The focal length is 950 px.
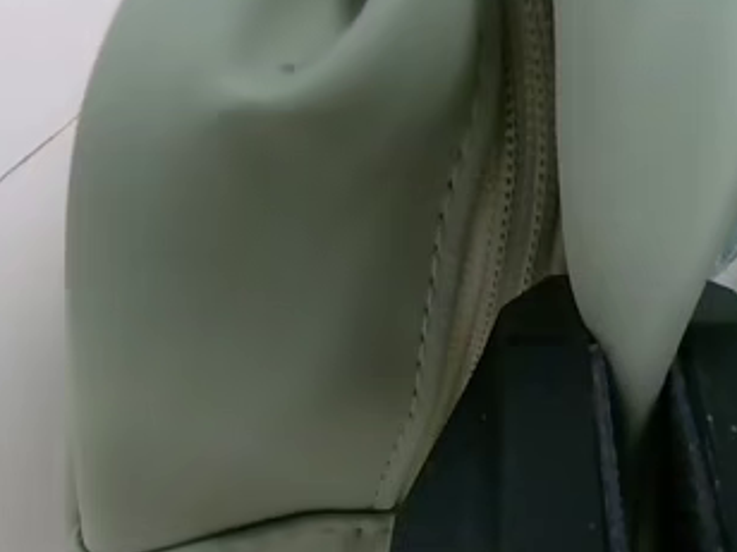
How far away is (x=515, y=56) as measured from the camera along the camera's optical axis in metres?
0.087

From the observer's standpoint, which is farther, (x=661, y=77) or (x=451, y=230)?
(x=451, y=230)

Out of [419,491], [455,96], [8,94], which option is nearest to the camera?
[419,491]

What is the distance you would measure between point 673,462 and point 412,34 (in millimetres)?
43

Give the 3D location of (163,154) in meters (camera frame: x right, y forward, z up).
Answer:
(-0.018, 0.087, 0.011)

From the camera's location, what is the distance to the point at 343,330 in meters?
0.099

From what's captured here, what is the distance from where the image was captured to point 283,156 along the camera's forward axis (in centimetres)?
8.7

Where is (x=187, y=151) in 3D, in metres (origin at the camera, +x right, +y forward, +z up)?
(-0.015, 0.087, 0.011)

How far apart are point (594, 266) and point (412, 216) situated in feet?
0.082

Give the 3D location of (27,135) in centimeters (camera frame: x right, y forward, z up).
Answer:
(-9.7, 29.2, 4.1)

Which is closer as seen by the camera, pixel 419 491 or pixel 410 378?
pixel 419 491

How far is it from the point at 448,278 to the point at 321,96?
0.078ft

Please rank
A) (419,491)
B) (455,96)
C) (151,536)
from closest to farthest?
(419,491) < (455,96) < (151,536)

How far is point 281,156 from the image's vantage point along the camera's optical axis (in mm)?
87

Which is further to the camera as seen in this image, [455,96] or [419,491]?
[455,96]

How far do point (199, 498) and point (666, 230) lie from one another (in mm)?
64

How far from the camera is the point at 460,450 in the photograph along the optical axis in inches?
2.55

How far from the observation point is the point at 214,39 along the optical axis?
88 millimetres

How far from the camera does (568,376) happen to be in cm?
6.6

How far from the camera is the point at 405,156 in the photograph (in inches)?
3.50

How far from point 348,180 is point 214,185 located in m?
0.012

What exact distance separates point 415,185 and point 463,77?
0.011 m

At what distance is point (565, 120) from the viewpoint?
7.7cm
